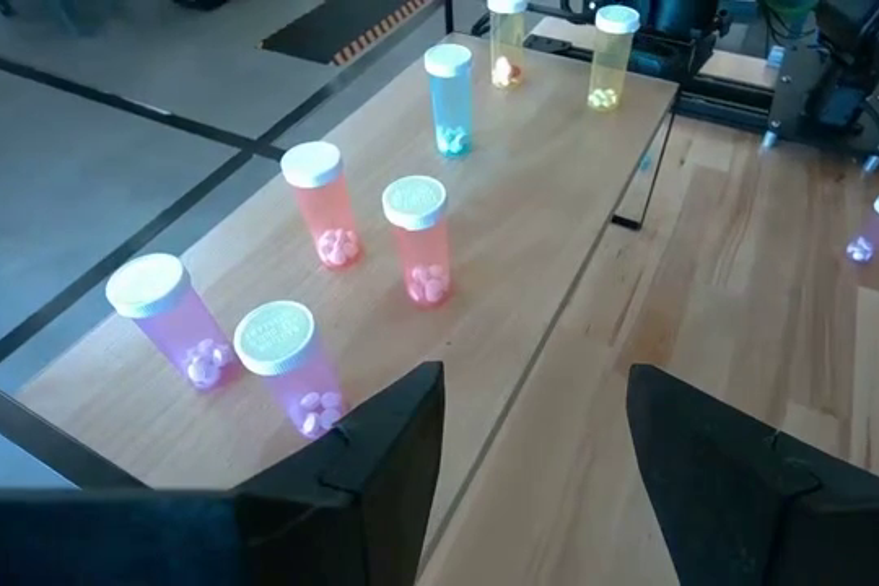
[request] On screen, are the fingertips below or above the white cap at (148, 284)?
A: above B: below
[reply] B: below
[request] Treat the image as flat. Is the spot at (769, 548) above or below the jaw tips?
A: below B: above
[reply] A: below
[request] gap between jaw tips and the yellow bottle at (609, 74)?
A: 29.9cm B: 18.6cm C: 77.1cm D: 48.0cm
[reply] A: 29.9cm
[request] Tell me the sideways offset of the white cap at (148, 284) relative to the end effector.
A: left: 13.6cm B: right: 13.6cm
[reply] A: left: 13.6cm
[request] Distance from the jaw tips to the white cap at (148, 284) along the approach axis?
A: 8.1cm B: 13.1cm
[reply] A: 8.1cm
